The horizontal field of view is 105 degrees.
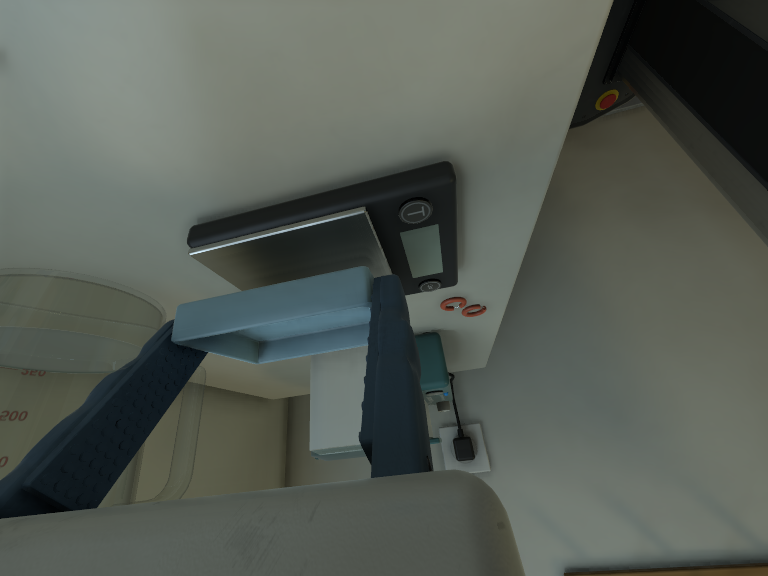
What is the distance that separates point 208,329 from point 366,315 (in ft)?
0.26

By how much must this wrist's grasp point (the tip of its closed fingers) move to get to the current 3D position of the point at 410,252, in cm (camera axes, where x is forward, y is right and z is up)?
(3.4, 1.8, 2.5)

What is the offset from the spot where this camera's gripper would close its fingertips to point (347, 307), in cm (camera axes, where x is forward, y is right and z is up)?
(-1.7, -1.2, -0.3)

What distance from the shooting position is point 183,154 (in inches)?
4.81

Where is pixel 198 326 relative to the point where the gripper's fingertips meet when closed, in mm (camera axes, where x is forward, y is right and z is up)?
(-7, -78, -12)

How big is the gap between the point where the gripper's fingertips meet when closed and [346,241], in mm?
35

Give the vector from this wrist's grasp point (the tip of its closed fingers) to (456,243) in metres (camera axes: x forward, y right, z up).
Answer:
(0.034, 0.044, 0.030)

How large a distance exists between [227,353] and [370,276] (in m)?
0.10

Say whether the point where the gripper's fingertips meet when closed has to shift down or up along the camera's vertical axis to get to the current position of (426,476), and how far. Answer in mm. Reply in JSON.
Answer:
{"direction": "down", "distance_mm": 27}

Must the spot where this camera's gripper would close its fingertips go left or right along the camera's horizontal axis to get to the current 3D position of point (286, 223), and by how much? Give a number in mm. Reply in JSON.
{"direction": "left", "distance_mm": 43}

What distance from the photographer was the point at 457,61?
0.336ft

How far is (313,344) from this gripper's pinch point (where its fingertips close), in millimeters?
69

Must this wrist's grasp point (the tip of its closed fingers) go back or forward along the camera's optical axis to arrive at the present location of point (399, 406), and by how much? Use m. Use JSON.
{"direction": "back", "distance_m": 0.065}

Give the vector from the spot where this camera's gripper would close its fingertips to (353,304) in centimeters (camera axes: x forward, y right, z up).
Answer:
(-1.8, -1.0, -0.2)

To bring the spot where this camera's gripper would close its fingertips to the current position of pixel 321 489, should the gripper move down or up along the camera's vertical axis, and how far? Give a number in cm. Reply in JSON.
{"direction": "down", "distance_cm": 3.1}

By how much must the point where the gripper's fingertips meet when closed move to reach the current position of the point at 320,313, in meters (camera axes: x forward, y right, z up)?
(-0.015, -0.023, -0.006)

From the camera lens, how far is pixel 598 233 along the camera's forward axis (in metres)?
0.73

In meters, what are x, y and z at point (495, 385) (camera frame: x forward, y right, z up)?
(0.630, 0.235, -0.205)

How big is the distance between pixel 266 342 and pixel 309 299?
85 mm

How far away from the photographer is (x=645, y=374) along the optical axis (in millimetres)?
580
